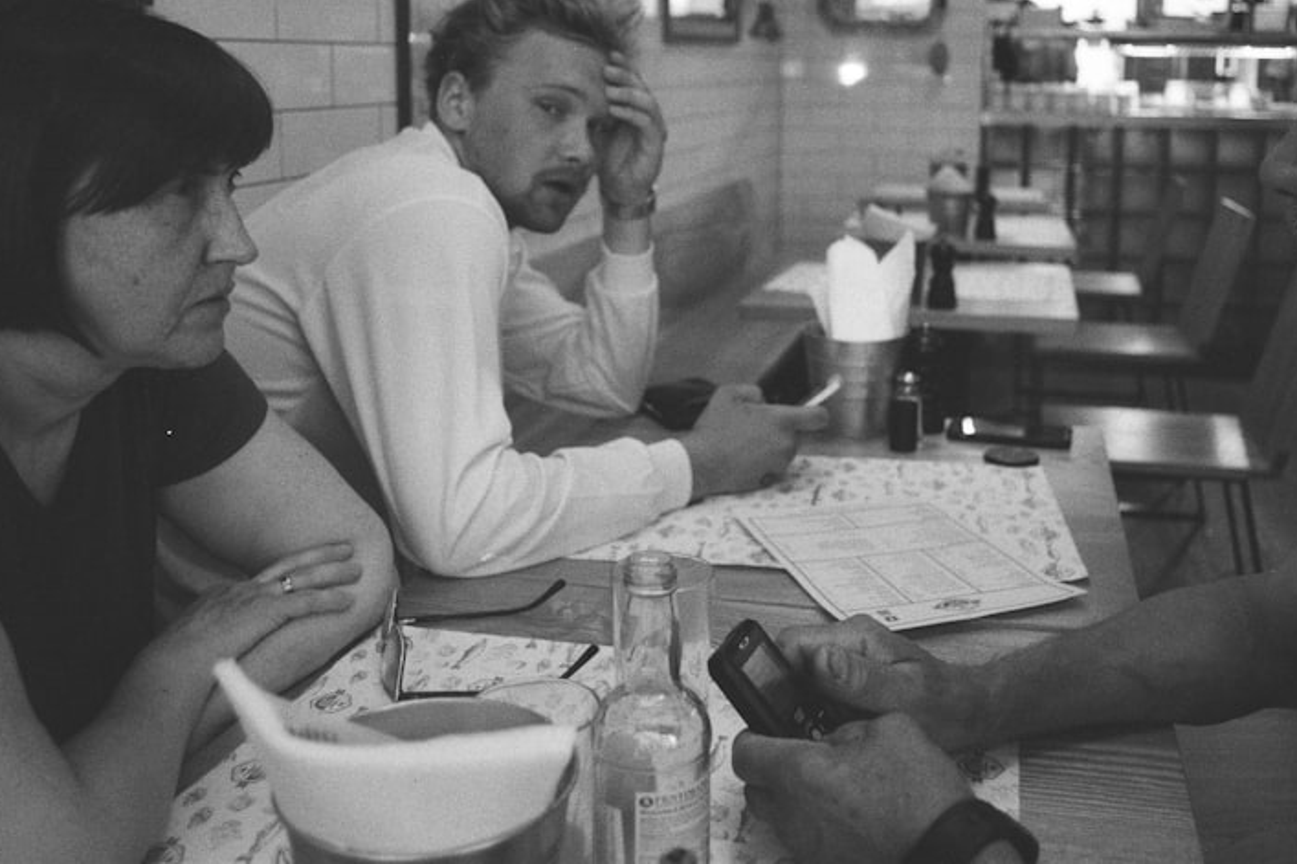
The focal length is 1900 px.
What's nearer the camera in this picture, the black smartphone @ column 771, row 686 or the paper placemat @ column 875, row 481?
the black smartphone
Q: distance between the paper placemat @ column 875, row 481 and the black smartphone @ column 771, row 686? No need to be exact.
52 centimeters
